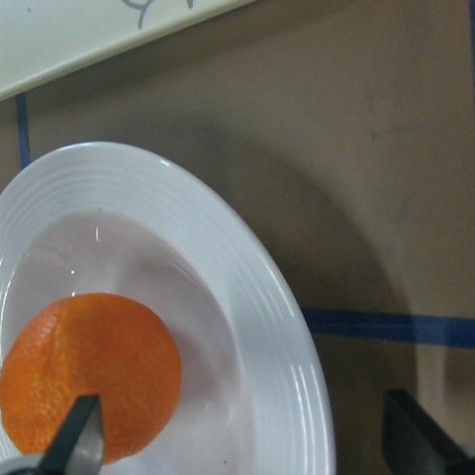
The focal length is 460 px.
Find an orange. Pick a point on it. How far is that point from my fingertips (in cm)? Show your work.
Where the fingertips would meet: at (238, 403), depth ≈ 16.0 cm
Orange: at (105, 345), depth ≈ 17.8 cm
Ahead = object depth - fingertip depth = 17.8 - 16.0 = 1.8 cm
Right of the fingertips ≈ -5.0 cm
Down from the fingertips ≈ -1.6 cm
Total distance = √(ahead² + right² + down²) = √(1.8² + (-5.0)² + (-1.6)²) = 5.5 cm
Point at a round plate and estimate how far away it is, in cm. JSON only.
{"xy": [100, 217], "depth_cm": 20.9}
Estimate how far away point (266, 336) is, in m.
0.158
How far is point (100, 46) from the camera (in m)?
0.229
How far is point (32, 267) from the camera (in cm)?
24.4
